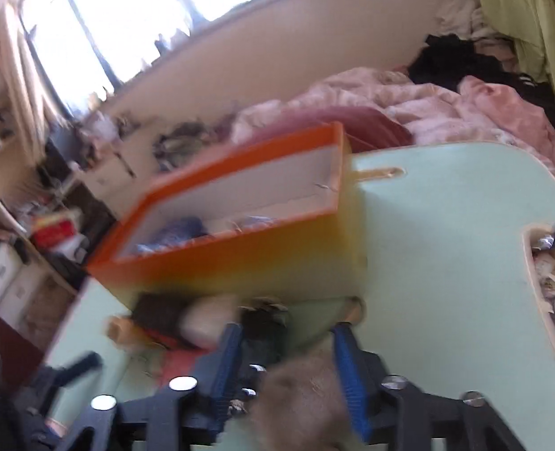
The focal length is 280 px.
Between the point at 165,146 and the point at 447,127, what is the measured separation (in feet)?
4.362

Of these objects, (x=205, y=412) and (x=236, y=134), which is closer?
(x=205, y=412)

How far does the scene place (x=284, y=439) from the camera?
99 millimetres

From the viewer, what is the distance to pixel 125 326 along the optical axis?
0.185 m

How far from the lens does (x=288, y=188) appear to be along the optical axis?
0.268m

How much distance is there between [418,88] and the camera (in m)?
0.491

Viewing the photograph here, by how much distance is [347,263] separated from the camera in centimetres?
14.6

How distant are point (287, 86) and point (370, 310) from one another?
1255 mm

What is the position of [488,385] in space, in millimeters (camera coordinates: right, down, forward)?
(99, 71, 83)

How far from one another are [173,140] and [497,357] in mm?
1518

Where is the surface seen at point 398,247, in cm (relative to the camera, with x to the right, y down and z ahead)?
(8.2, 1.4, 17.4)

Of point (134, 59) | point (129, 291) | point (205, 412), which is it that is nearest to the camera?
point (205, 412)

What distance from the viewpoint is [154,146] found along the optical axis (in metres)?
1.357

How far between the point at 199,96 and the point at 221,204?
1230 mm

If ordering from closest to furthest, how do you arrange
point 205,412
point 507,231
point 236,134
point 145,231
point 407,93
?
point 205,412 < point 507,231 < point 145,231 < point 407,93 < point 236,134

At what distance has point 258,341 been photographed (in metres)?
0.147

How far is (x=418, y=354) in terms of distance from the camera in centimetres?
11.4

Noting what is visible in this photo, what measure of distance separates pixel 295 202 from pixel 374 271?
0.122 metres

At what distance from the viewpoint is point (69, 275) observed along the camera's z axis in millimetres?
1232

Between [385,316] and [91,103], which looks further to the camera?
[91,103]

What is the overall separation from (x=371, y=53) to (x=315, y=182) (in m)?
1.094

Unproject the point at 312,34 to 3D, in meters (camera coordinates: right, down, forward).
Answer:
(0.140, -0.852, 0.995)

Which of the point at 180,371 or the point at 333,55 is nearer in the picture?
the point at 180,371
